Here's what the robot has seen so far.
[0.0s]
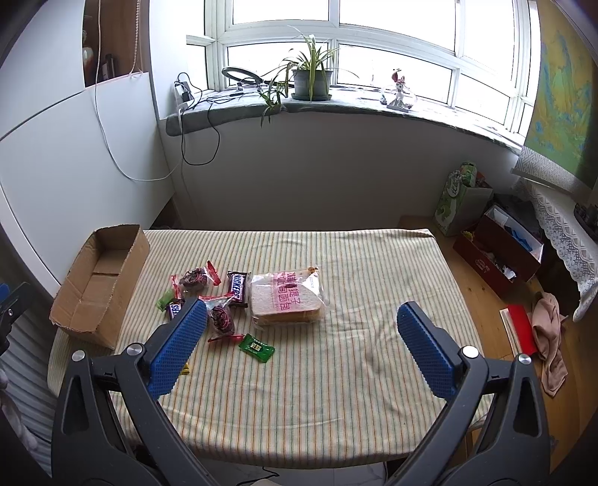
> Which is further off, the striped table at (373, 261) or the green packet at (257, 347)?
the striped table
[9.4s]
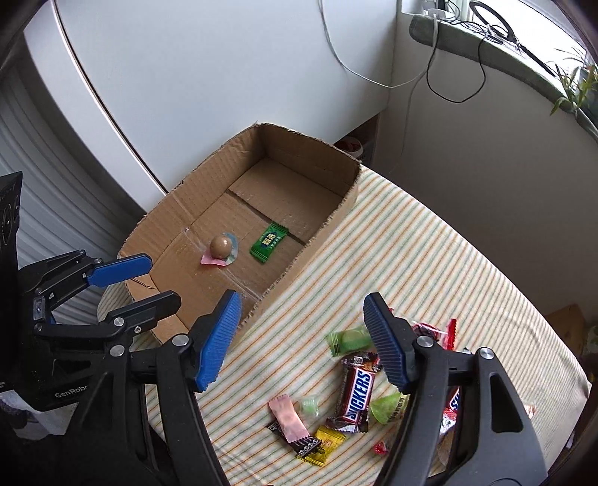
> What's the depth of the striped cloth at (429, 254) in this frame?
226 mm
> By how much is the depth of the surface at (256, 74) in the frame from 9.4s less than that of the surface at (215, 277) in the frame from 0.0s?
103 mm
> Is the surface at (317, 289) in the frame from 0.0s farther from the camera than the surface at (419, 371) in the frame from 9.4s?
yes
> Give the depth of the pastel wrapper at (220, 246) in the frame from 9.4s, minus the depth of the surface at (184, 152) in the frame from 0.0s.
-456 mm
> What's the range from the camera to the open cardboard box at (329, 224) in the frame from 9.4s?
195 mm
